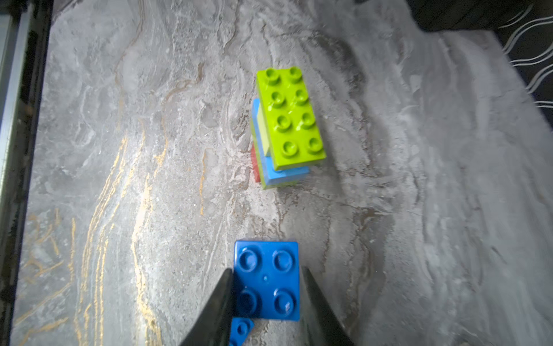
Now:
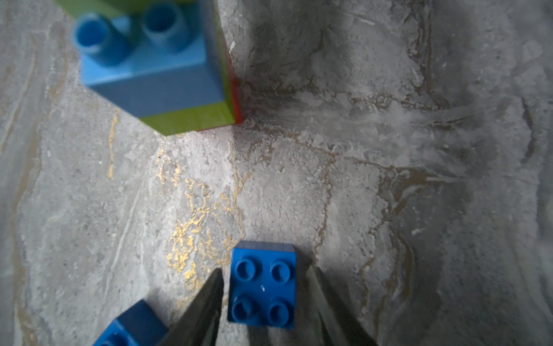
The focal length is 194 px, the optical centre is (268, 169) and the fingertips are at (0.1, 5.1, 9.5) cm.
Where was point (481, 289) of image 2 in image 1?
[402, 269]
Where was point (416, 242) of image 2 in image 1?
[372, 246]
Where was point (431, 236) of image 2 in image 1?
[379, 243]
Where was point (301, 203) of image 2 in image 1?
[315, 228]
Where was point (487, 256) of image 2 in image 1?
[403, 252]
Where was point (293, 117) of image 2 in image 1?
[308, 179]
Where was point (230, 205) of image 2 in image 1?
[276, 230]
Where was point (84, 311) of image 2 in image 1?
[189, 302]
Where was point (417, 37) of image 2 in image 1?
[365, 139]
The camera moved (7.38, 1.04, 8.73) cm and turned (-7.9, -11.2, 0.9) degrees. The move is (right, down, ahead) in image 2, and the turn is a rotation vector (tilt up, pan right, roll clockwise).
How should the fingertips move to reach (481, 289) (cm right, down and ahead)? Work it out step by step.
Same point in image 1: (402, 269)
Lens distortion: small, but non-square pixels can throw off triangulation
Depth ≈ 10.9 cm
Right of the camera ≈ 12.1 cm
Down from the camera ≈ 6.3 cm
Offset = (right, down, depth) - fingertips = (12.1, 6.3, 10.9) - (0.1, 5.1, 9.5) = (12.0, 1.2, 1.4) cm
Is that point where the fingertips would close? no
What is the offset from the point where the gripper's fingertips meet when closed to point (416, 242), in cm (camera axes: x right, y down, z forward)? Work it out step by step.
Same point in image 1: (372, 246)
Lens distortion: small, but non-square pixels can throw off triangulation
Depth ≈ 11.3 cm
Right of the camera ≈ 8.7 cm
Down from the camera ≈ 4.0 cm
Offset = (right, down, depth) - fingertips = (8.7, 4.0, 11.3) - (0.1, 5.1, 9.5) = (8.6, -1.1, 1.8) cm
Is that point where the fingertips would close? no
